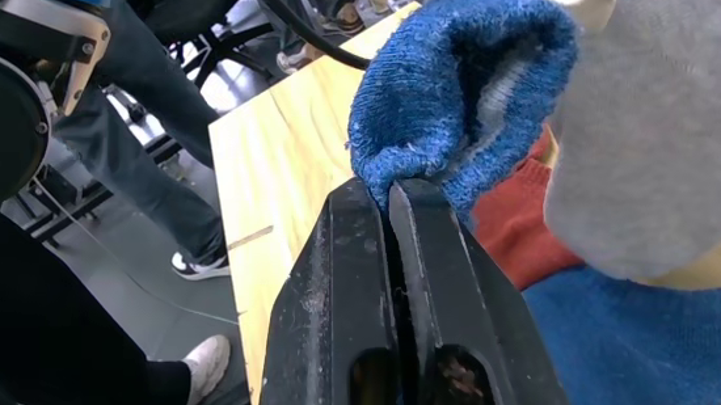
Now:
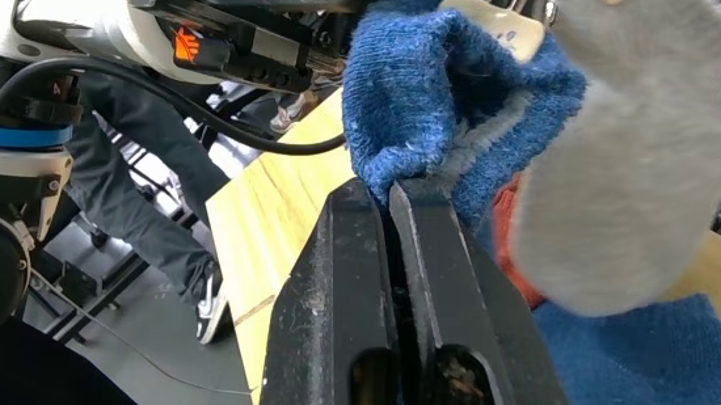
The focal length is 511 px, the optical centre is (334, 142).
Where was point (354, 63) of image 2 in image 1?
moved
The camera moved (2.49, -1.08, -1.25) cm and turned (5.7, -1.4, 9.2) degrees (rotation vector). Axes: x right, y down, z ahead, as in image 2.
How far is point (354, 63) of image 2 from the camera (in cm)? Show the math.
Match in image 1: it moved, so can't triangulate
Depth ~ 9.7 cm
